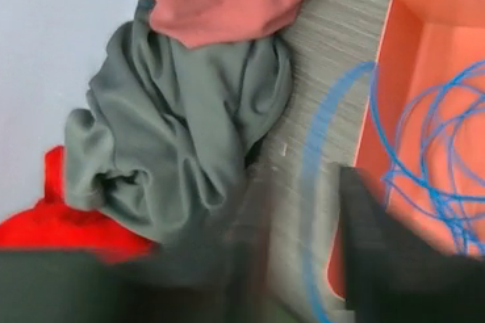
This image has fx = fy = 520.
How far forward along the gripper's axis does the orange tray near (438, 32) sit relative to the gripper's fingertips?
Roughly 0.200 m.
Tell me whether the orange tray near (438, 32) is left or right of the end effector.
Right.
